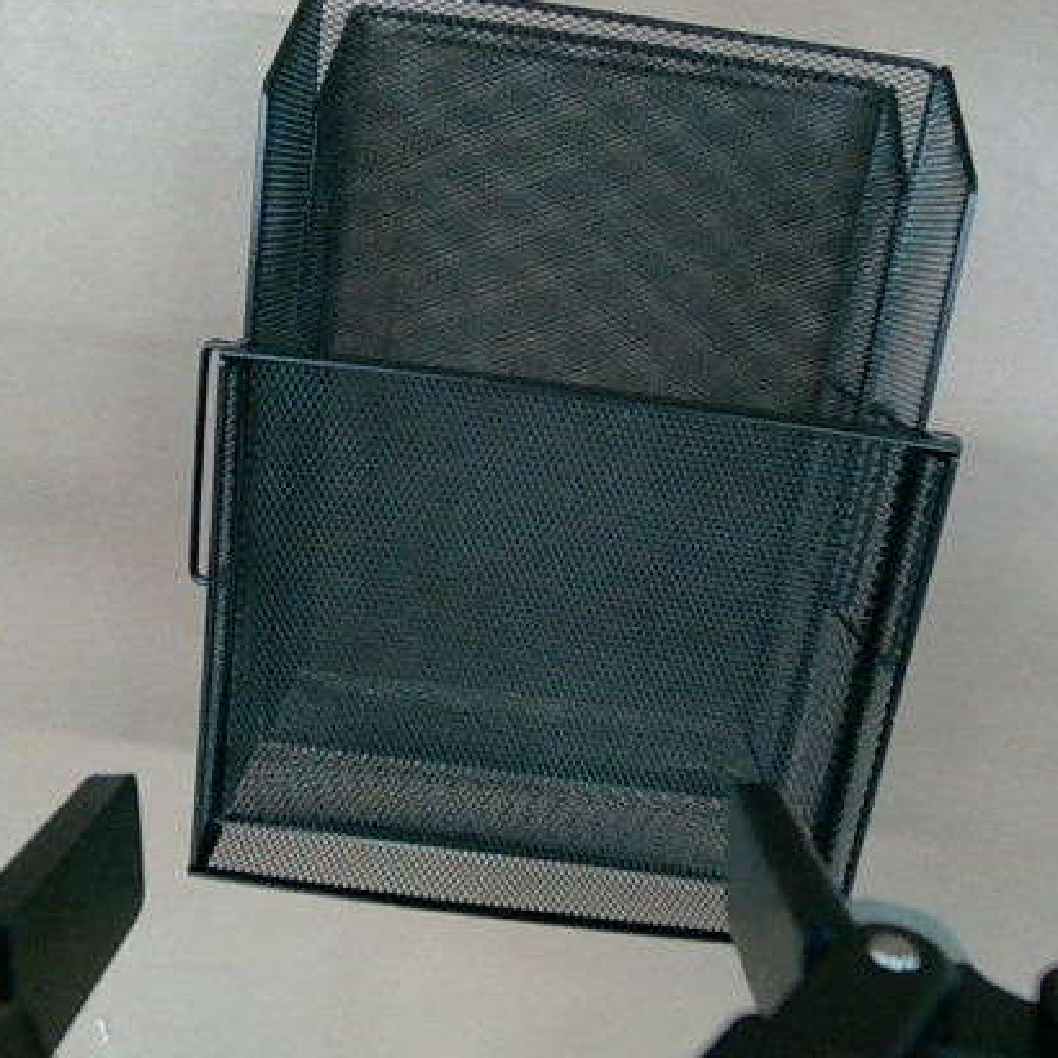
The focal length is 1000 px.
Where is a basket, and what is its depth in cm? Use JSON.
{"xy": [581, 594], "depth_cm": 48.8}
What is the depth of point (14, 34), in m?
0.447
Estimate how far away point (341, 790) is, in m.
0.397
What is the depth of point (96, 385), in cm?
48.3
